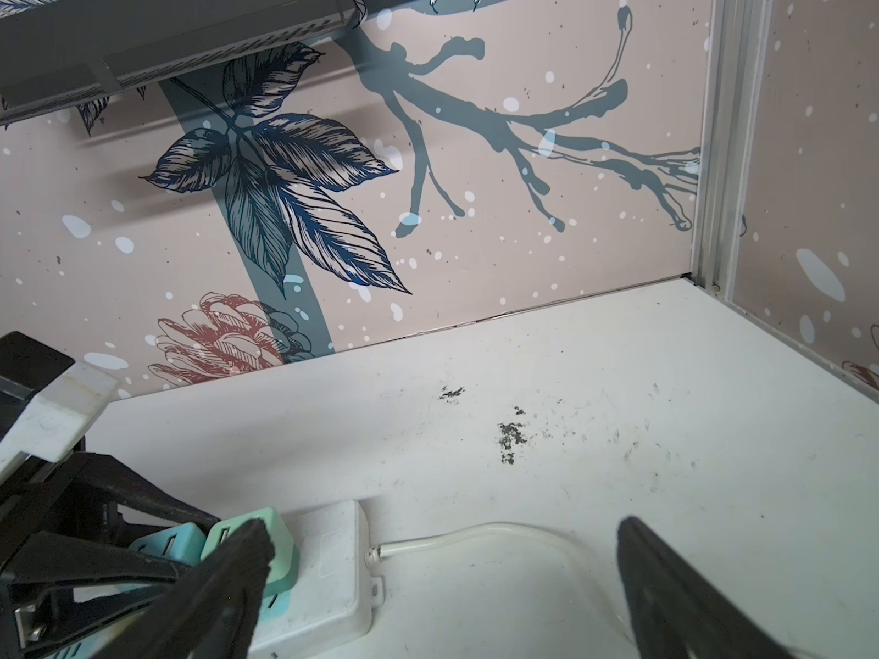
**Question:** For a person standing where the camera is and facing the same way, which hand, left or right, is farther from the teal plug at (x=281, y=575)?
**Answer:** right

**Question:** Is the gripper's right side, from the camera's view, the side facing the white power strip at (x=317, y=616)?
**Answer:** no

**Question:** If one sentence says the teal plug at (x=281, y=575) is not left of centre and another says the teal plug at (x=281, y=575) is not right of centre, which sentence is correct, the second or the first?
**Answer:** the second

